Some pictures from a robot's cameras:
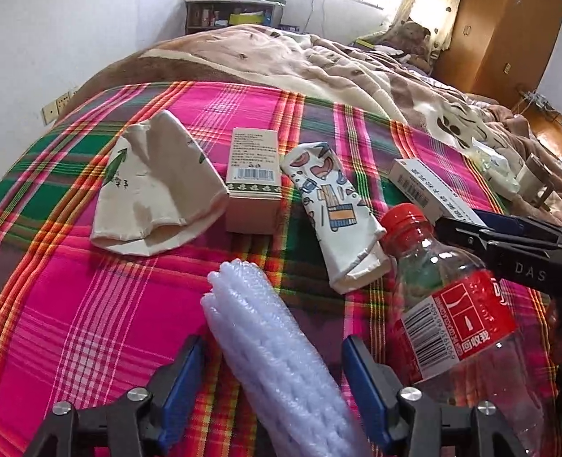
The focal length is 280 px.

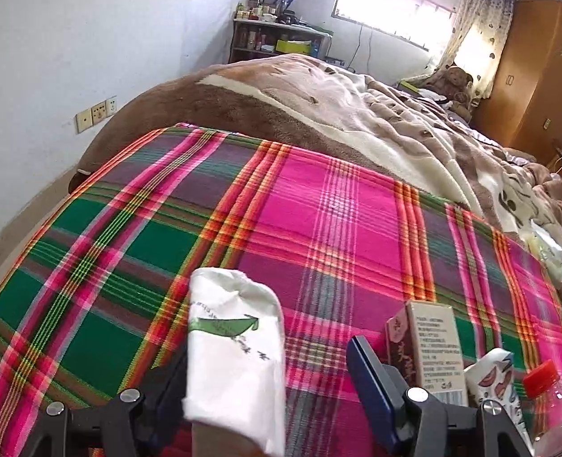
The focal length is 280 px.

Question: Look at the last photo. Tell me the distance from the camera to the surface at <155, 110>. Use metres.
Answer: 0.395 m

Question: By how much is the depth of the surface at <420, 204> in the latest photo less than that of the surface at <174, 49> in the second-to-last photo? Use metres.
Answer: 0.231 m

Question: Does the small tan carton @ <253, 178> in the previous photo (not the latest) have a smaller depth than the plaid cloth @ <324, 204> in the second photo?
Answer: yep

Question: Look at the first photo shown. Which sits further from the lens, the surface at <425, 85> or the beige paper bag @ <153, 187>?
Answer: the surface at <425, 85>

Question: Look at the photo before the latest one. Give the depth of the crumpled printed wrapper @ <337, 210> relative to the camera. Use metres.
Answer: 0.140 m

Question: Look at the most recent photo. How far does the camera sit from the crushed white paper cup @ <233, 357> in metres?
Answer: 0.081 m

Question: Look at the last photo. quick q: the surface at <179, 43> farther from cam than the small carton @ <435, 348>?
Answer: yep

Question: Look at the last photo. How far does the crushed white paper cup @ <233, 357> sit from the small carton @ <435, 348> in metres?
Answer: 0.094 m

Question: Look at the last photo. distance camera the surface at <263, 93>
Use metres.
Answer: 0.456 m

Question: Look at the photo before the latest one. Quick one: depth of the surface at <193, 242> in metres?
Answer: 0.150 m

